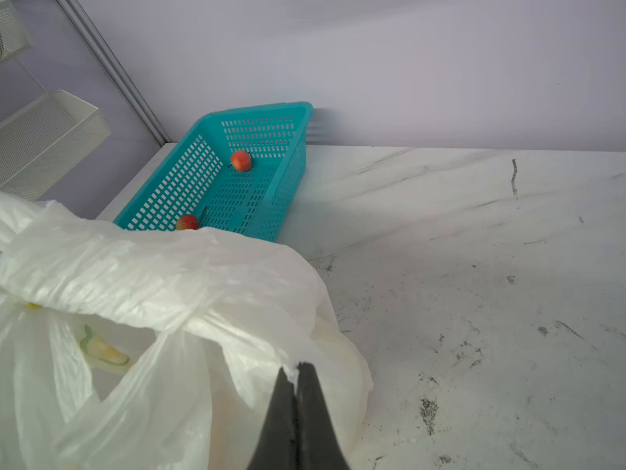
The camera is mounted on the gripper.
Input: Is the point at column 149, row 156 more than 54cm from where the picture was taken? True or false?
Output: true
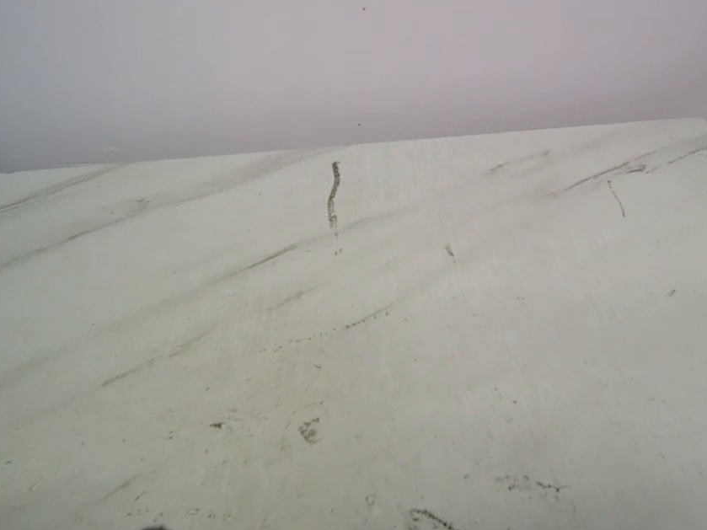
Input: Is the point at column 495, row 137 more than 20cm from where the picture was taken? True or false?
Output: true
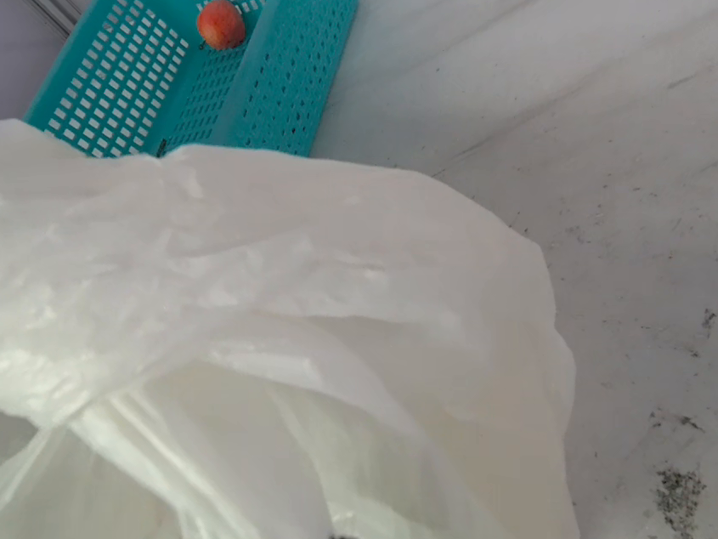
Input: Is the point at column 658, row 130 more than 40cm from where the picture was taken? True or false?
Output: false
